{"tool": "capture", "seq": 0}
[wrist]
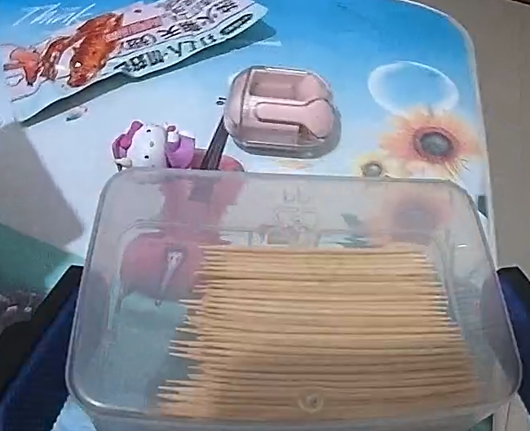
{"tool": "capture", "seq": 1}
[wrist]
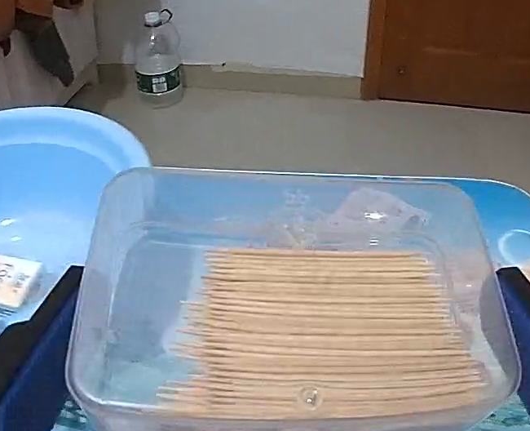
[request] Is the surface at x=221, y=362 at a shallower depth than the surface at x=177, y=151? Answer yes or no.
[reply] yes
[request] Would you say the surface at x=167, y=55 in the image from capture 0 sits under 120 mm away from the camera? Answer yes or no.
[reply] no
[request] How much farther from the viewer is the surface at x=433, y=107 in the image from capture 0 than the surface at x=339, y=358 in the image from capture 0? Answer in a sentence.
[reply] The surface at x=433, y=107 in the image from capture 0 sits 159 mm further back.
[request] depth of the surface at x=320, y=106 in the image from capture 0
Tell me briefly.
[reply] About 216 mm from the camera.
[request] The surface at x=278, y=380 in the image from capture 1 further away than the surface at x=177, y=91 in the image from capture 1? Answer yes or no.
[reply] no
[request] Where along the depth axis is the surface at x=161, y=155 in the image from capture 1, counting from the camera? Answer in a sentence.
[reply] Its depth is about 1519 mm.
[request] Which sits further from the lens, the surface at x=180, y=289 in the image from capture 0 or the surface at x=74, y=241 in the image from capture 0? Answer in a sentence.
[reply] The farther one is the surface at x=74, y=241 in the image from capture 0.
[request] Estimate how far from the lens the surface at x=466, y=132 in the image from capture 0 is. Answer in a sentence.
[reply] It's 241 mm away.
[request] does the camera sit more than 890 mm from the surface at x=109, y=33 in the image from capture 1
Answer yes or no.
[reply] yes
